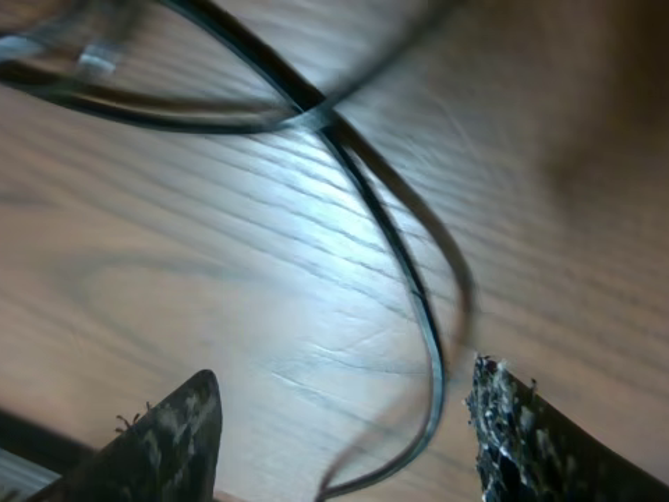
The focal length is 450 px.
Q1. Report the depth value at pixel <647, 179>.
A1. 104 mm

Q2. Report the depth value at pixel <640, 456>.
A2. 156 mm

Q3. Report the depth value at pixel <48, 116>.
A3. 143 mm

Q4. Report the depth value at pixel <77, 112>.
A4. 139 mm

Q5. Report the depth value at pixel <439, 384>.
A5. 163 mm

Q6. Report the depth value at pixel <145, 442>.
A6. 65 mm

